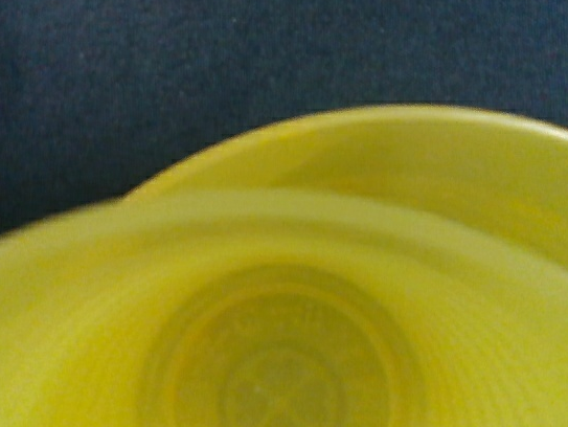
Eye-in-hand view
Q1. Please estimate how far pixel (524, 92) lies from pixel (209, 143). (in cm) Roughly is fine. Just the number.
A1. 6

Q2. Please estimate how far pixel (559, 58) lies from pixel (196, 124). (in cm) Roughly is fine. Just the number.
A2. 7

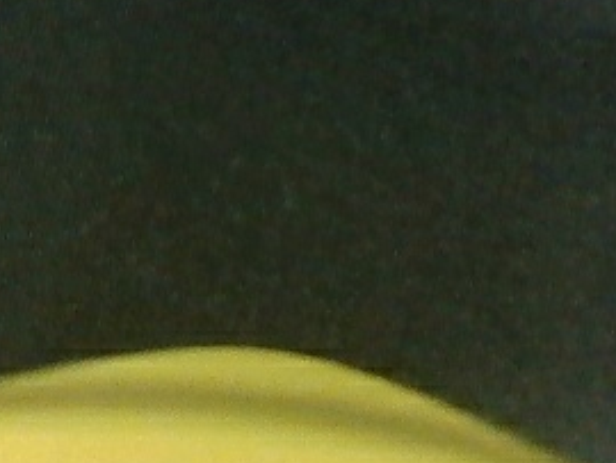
Q3. Please estimate how far pixel (354, 363) lies from pixel (245, 122). (in cm) Roughly is fine. Just the number.
A3. 2

Q4. Please estimate how far pixel (384, 5) lies from pixel (507, 51). (in cm) Roughly is fine. Just the number.
A4. 1

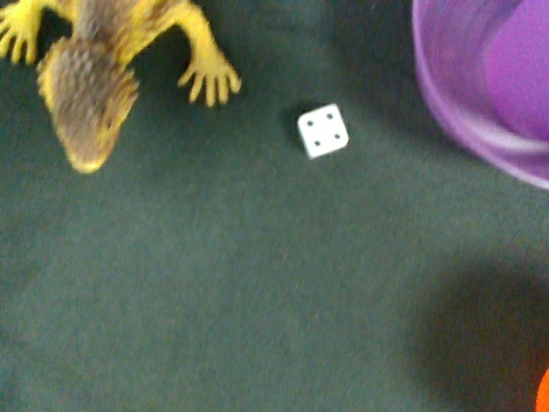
Q5. Please estimate how far pixel (105, 383) lies from pixel (340, 35). (in cm) Roughly is fine. Just the number.
A5. 18

Q6. Please estimate how far pixel (352, 136) lies from pixel (497, 91). (in cm) Roughly is fine. Just the number.
A6. 6

